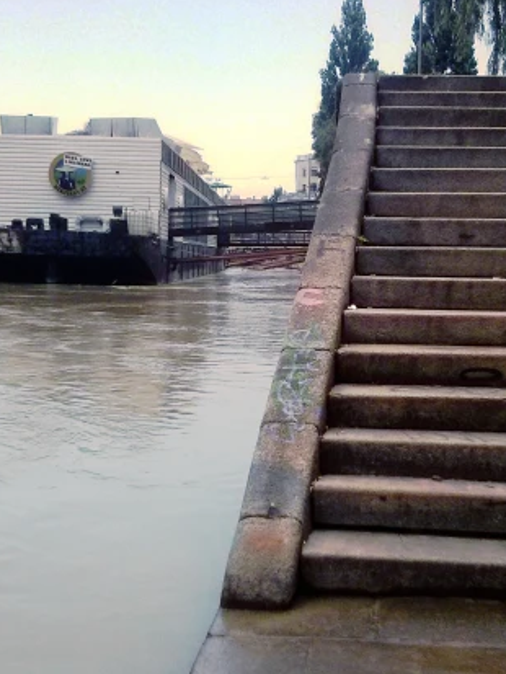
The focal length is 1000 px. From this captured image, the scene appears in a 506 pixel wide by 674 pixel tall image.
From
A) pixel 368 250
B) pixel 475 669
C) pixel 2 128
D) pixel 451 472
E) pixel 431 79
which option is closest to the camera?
pixel 475 669

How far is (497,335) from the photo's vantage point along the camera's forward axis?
502 centimetres

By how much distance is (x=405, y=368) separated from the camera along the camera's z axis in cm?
471

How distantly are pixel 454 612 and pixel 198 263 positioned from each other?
43.0m

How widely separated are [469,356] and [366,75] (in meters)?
4.92

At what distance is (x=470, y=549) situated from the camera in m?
3.50

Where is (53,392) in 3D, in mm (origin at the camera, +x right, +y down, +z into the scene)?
(-1580, 438, 7820)

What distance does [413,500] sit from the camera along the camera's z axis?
371cm

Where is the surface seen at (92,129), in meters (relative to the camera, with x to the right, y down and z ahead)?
(-6.61, -8.50, 40.97)

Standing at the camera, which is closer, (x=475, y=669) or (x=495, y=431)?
(x=475, y=669)

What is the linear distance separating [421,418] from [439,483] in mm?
535

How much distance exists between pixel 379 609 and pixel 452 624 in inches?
9.8

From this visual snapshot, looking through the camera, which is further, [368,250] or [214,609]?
[368,250]

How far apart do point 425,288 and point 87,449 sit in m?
2.11

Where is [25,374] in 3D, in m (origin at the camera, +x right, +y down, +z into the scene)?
(-2.04, 0.34, 8.88)

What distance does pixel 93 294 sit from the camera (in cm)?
2555

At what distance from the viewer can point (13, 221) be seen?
110 feet

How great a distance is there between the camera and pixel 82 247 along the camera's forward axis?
104ft

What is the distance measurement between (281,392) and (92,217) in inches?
1301

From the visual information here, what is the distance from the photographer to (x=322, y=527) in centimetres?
374

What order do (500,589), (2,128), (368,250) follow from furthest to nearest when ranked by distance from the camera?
1. (2,128)
2. (368,250)
3. (500,589)

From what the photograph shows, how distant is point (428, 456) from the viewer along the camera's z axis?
4.00 metres

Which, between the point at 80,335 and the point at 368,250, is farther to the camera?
the point at 80,335
